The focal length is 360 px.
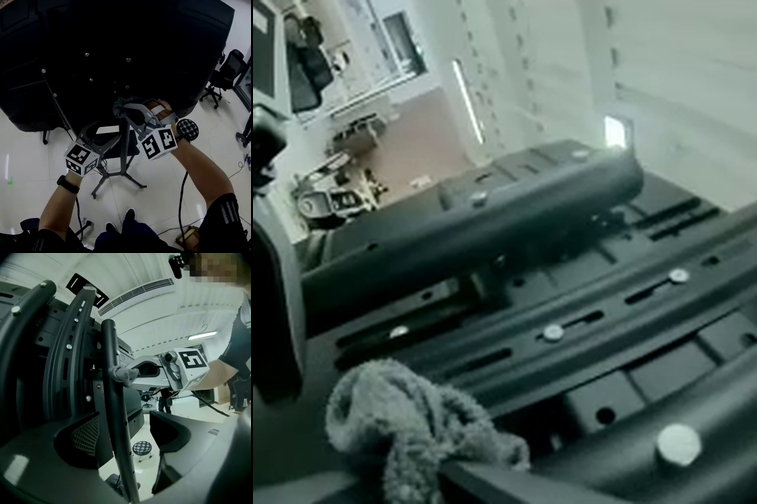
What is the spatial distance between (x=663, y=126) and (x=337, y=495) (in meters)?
2.575

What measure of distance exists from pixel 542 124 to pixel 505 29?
1082 mm

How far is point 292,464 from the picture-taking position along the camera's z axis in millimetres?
223

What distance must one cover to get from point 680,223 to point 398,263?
0.933 feet

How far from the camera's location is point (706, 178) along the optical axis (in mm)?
2083

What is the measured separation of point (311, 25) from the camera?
9.662 feet

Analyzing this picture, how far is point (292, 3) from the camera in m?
3.482

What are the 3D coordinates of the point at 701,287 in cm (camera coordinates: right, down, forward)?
(12.1, 2.0, 21.4)

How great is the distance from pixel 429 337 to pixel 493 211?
0.128 meters

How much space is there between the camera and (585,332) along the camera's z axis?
209mm

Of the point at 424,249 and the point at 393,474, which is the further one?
the point at 424,249

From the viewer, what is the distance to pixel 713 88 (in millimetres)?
1738

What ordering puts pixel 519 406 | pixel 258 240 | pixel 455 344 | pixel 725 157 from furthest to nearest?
1. pixel 725 157
2. pixel 455 344
3. pixel 519 406
4. pixel 258 240

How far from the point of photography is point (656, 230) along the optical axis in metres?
0.364

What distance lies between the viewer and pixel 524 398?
18.2 cm

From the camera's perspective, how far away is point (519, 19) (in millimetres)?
3281

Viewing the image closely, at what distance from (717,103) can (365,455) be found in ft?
7.235

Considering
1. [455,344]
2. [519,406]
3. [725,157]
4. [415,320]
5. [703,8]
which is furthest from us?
[725,157]

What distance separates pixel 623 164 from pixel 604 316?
0.138 m

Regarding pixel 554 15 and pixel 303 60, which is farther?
pixel 554 15

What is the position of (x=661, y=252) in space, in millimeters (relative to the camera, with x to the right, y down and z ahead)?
(110, -1, 252)

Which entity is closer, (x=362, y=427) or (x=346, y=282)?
(x=362, y=427)

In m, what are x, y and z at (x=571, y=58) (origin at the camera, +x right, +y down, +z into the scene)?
(0.581, -1.583, 2.819)
